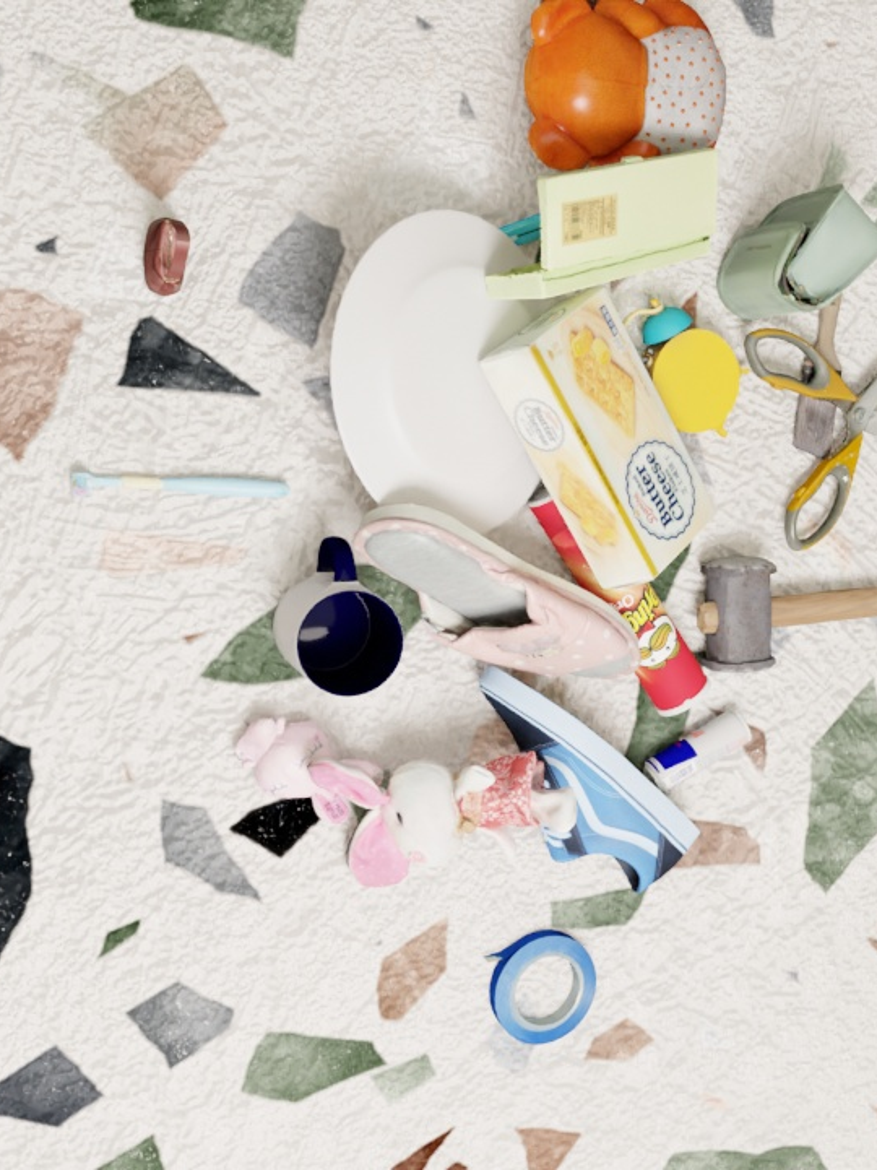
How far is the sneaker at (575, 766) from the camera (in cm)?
120.9
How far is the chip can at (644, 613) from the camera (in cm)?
122.0
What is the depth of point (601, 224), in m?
1.09
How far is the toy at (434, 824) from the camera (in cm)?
114.0
